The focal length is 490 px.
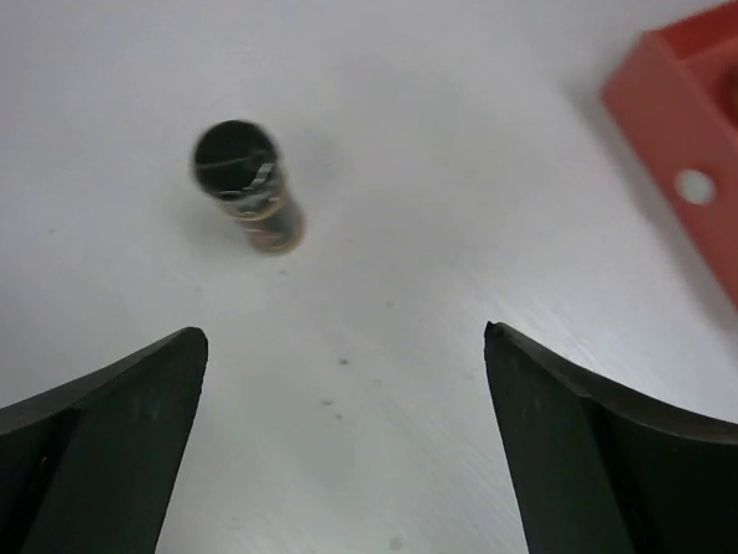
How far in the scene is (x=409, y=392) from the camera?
0.302 m

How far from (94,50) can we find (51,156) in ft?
0.295

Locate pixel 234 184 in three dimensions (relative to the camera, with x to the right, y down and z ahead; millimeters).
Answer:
(-62, -43, 223)

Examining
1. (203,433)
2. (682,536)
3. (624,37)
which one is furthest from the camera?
(624,37)

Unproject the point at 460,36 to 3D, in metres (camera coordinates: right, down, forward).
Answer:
(0.067, -0.177, 0.358)

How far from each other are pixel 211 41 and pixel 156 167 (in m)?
0.107

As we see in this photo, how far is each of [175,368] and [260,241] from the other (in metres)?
0.179

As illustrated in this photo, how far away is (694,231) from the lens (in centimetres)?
31.6

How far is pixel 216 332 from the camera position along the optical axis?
313mm

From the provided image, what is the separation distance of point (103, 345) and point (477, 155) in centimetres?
27.8

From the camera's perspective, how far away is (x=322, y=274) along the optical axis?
32.0cm

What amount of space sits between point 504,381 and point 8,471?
0.107 meters

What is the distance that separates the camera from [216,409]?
30.2 cm

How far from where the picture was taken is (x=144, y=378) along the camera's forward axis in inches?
4.24

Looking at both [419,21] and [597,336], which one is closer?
[597,336]

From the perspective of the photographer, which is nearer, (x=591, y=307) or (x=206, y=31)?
(x=591, y=307)

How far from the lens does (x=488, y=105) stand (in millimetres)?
345

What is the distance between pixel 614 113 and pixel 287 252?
0.801 feet

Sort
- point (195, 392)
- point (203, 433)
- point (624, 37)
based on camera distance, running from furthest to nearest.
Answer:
point (624, 37) → point (203, 433) → point (195, 392)

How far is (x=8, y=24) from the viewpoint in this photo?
0.370 meters

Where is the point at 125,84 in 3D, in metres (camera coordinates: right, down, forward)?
(-0.180, -0.142, 0.355)

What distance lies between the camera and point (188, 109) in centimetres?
34.9

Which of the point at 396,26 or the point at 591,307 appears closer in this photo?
the point at 591,307
